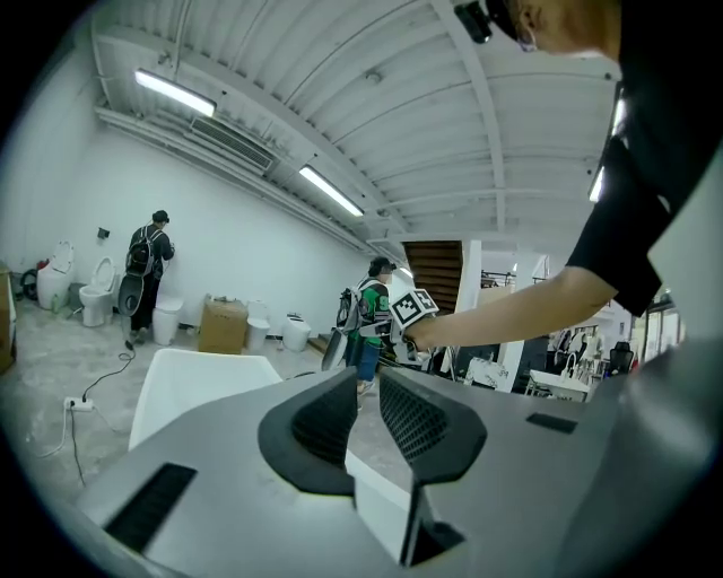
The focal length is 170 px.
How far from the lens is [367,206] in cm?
295.6

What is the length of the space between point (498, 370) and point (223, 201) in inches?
176.48

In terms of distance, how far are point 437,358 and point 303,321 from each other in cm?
268.0

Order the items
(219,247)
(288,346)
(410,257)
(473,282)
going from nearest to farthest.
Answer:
(219,247), (288,346), (473,282), (410,257)

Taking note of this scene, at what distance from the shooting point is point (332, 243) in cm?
396.1

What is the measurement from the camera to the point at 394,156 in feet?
5.642

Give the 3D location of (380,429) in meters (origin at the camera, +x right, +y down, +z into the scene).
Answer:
(0.144, 1.392, 1.369)

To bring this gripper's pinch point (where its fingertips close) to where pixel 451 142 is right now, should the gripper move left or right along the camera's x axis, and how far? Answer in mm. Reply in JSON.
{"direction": "right", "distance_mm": 867}

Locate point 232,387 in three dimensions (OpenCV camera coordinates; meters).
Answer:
(-0.705, 0.534, 0.686)

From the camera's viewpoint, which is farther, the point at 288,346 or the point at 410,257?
the point at 410,257

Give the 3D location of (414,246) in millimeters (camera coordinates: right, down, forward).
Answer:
(1110, -928, 3733)

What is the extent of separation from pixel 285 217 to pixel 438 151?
2814 millimetres

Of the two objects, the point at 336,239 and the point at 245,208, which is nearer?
the point at 245,208

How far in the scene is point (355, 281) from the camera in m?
4.678

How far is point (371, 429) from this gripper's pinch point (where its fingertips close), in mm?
1801

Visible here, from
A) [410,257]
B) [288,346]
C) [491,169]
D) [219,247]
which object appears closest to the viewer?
[491,169]

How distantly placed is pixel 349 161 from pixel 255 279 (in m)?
2.440

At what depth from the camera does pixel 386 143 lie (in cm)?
156.5

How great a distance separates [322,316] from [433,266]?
112.91 inches

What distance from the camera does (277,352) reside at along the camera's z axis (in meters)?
2.539

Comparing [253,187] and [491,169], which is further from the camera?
[253,187]

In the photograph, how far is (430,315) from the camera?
333 mm

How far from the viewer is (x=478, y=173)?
61.01 inches

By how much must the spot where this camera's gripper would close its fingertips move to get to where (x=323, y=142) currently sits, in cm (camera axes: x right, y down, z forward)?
(-49.3, -174.1, 148.8)

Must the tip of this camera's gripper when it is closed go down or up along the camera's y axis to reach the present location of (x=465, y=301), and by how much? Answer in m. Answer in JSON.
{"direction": "down", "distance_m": 0.209}

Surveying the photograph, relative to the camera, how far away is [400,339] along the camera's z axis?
0.340 meters

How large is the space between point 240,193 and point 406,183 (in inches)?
106.86
